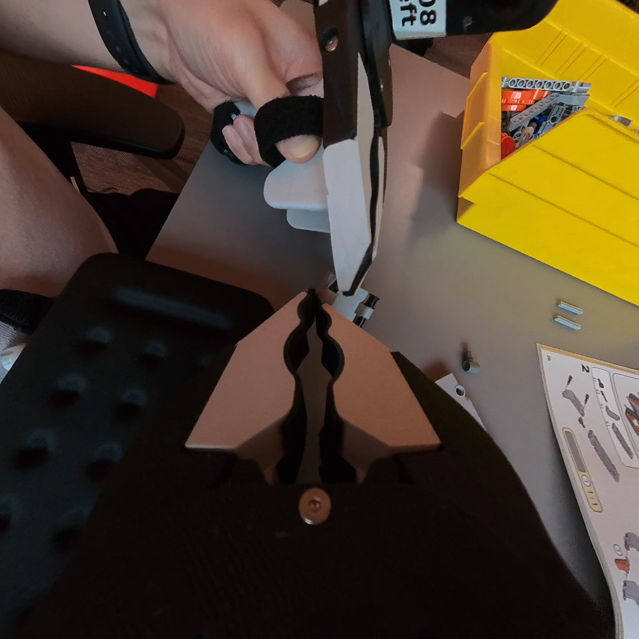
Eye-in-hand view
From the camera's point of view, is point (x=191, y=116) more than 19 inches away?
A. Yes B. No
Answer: A
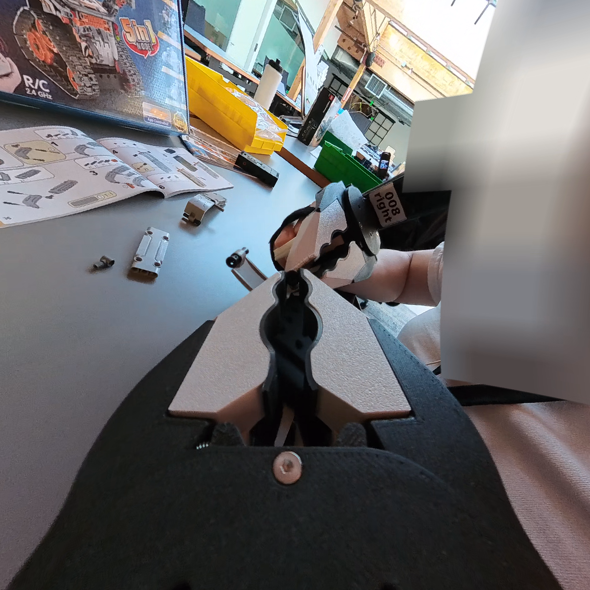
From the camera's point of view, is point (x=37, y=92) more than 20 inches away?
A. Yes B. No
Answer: B
